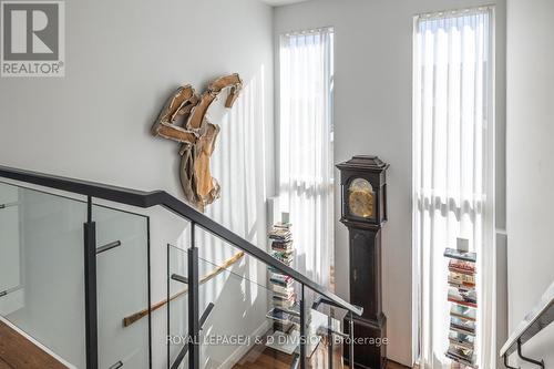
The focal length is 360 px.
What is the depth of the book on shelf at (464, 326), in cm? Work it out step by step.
Edges: (449, 321), (475, 327)
Physical span: about 21.1 cm
Span in pixels = sqrt((475 - 449)^2 + (327 - 321)^2) = 27 px
Depth = focal length * physical span / span in pixels = 360 * 21.1 / 27 = 281.3 cm
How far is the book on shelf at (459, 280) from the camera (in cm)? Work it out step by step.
Edges: (447, 277), (475, 283)
Physical span: about 22.6 cm
Span in pixels = sqrt((475 - 447)^2 + (283 - 277)^2) = 29 px
Depth = focal length * physical span / span in pixels = 360 * 22.6 / 29 = 280.6 cm
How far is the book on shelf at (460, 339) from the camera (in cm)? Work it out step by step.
Edges: (448, 335), (474, 342)
Physical span: about 21.7 cm
Span in pixels = sqrt((474 - 448)^2 + (342 - 335)^2) = 27 px
Depth = focal length * physical span / span in pixels = 360 * 21.7 / 27 = 289.3 cm
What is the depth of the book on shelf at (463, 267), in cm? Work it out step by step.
Edges: (448, 264), (475, 269)
Physical span: about 22.1 cm
Span in pixels = sqrt((475 - 448)^2 + (269 - 264)^2) = 27 px
Depth = focal length * physical span / span in pixels = 360 * 22.1 / 27 = 294.7 cm
